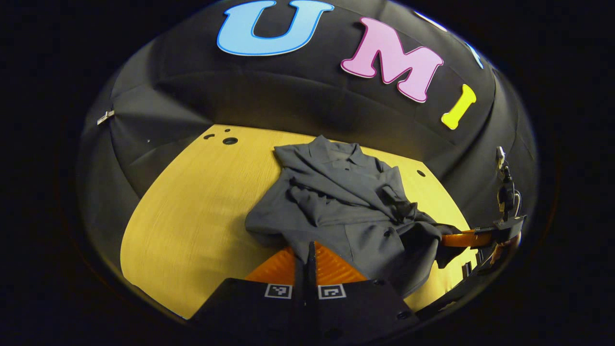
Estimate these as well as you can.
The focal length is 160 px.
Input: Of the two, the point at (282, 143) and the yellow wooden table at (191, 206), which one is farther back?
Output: The point at (282, 143) is the farther one.
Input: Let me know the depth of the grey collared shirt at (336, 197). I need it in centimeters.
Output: The depth is 31.8cm.
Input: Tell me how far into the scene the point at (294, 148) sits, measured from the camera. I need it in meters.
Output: Its depth is about 0.446m.
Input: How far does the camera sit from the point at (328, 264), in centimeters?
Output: I'd estimate 9.4cm.
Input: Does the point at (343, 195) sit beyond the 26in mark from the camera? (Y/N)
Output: N
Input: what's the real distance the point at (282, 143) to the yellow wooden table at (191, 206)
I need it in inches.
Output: Straight line: 14.4in.
